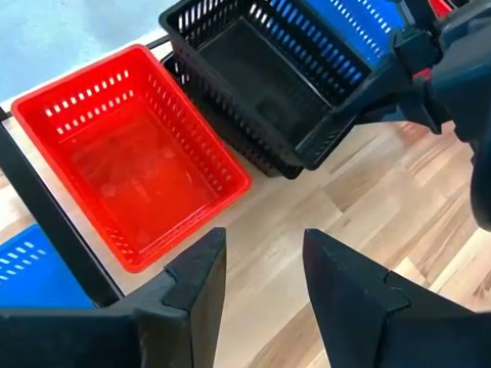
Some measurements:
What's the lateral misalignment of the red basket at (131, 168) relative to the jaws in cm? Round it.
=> My estimate is 11 centimeters left.
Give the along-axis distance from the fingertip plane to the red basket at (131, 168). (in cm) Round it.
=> 20 centimeters.
